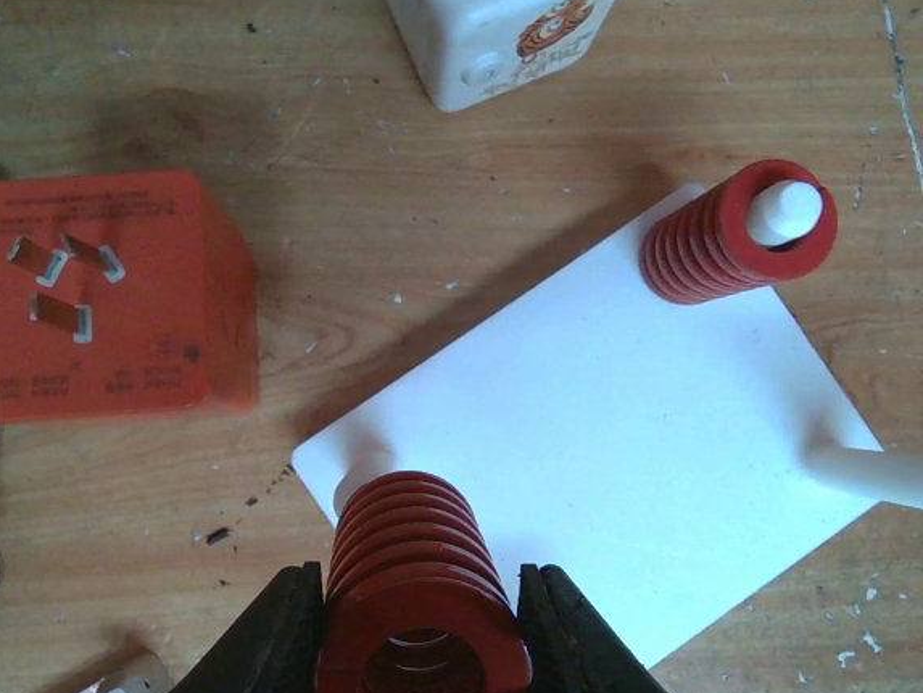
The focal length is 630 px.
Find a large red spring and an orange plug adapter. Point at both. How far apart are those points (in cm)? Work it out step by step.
Large red spring: pixel (424, 664), depth ≈ 9.5 cm
Orange plug adapter: pixel (108, 282), depth ≈ 15.1 cm
Difference in the image plane ≈ 10.1 cm
Depth difference = 15.1 - 9.5 = 5.6 cm
Total distance = sqrt(difference in the image plane^2 + depth difference^2) = sqrt(10.1^2 + 5.6^2) = 11.5 cm
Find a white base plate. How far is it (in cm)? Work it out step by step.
Location: (620, 431)
Opposite edges: (492, 318), (704, 628)
Size in pixels = sqrt((704 - 492)^2 + (628 - 318)^2) = 376 px
True size ≈ 11.9 cm
Distance from the camera = focal length * true size / size in pixels = 630 * 11.9 / 376 = 19.9 cm
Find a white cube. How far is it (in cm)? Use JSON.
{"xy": [480, 37], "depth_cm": 17.0}
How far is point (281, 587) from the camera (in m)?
0.08
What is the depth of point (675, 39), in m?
0.22
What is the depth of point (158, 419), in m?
0.21
